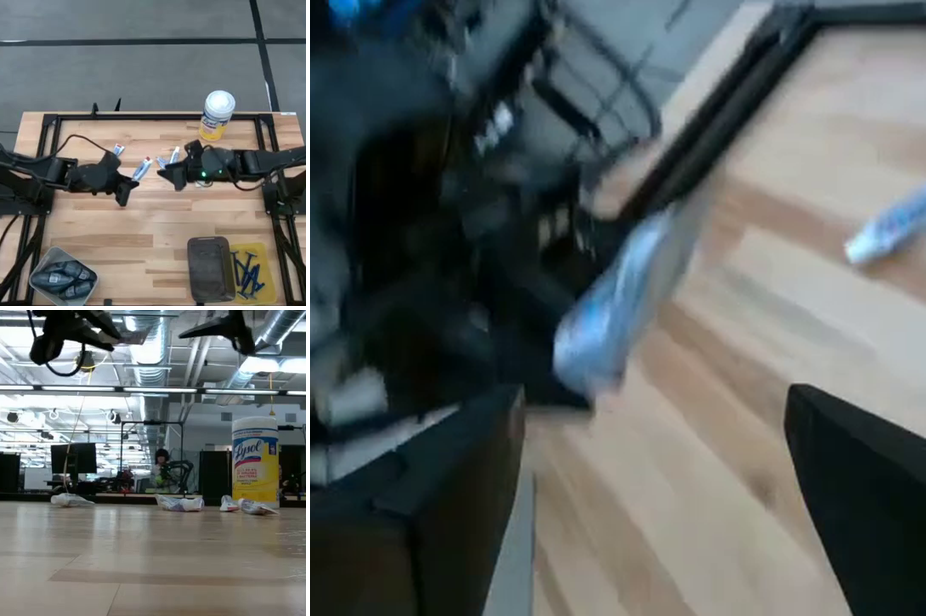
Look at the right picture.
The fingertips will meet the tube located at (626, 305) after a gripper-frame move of 0.004 m left, 0.002 m up and 0.053 m forward.
